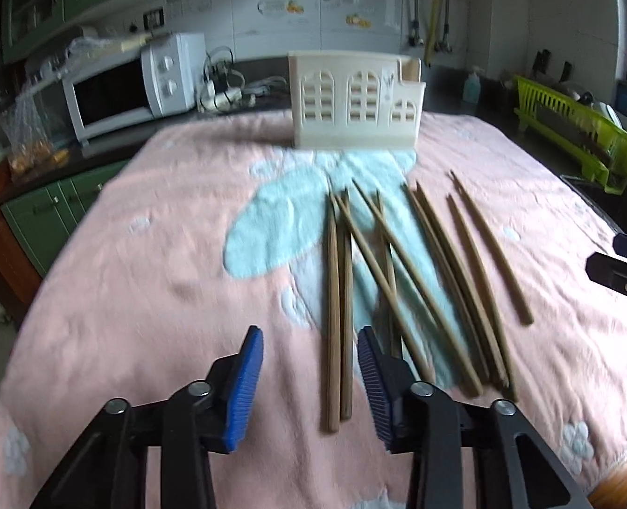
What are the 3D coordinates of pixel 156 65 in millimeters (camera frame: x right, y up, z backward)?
(-429, 523, -576)

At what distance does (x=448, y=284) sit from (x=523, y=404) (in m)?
0.112

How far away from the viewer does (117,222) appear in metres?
0.276

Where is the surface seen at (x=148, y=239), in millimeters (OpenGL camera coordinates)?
(-164, 16, -252)

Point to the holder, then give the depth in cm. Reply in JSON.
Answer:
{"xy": [355, 100], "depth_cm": 34.6}

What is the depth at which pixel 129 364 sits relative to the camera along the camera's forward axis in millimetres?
155

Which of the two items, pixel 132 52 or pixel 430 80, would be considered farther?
pixel 430 80

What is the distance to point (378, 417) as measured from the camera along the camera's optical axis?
7.7cm

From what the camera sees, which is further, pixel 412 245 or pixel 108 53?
pixel 108 53

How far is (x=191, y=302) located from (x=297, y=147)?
0.284 metres

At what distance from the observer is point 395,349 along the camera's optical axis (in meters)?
0.168

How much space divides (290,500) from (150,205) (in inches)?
12.59

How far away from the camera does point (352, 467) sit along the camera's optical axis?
0.385 ft

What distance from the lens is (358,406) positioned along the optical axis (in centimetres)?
14.4

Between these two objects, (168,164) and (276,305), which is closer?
(276,305)

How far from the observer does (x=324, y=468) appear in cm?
11.7

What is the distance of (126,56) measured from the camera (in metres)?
0.536

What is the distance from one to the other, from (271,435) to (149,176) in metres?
0.377
